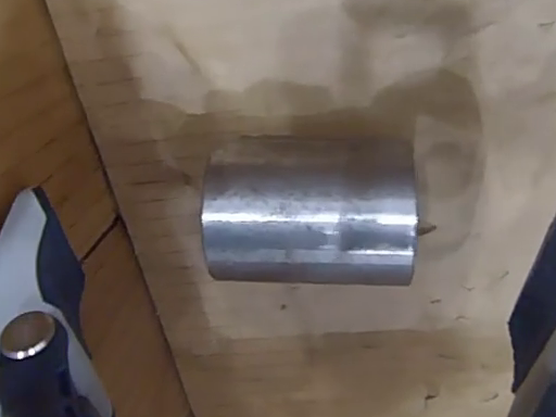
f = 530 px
### Does the short metal cylinder stretch wider than 0.07 m? Yes or no?
no

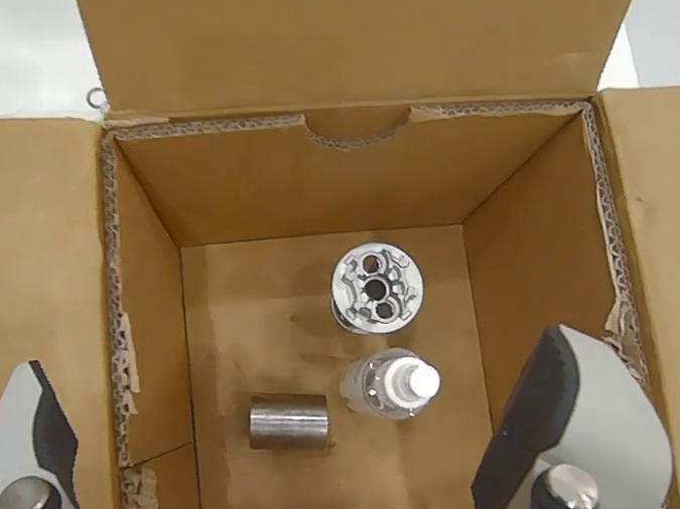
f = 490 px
### Does the short dark steel cylinder stretch wider than 0.021 m? Yes or no?
yes

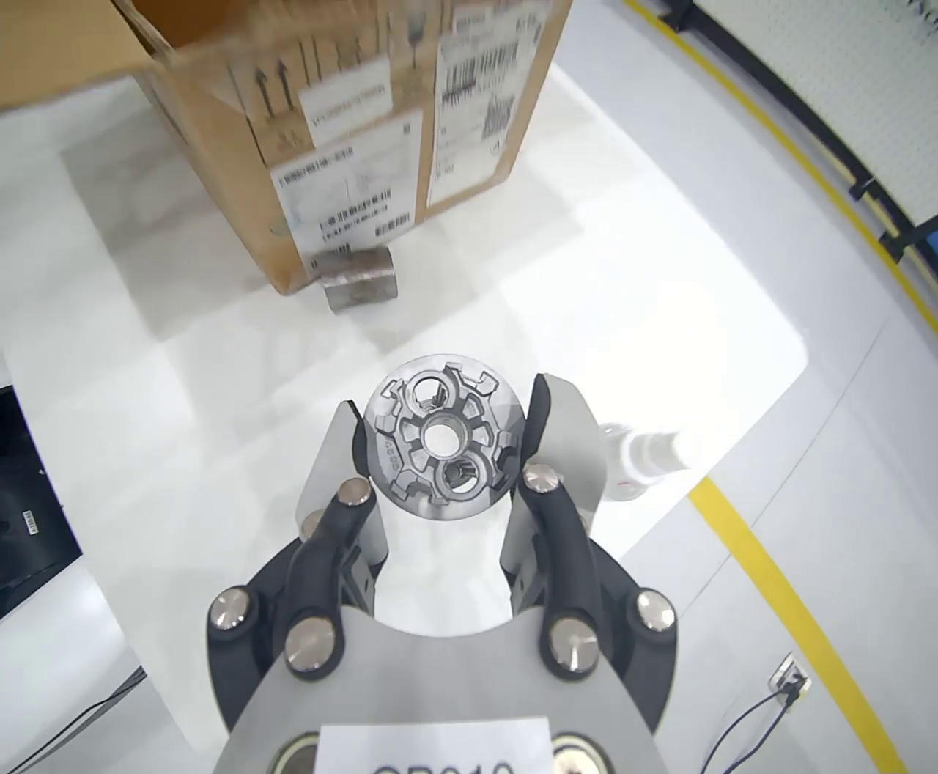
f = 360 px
### Does the small grey metal block stretch wider than 0.03 m? Yes or no?
yes

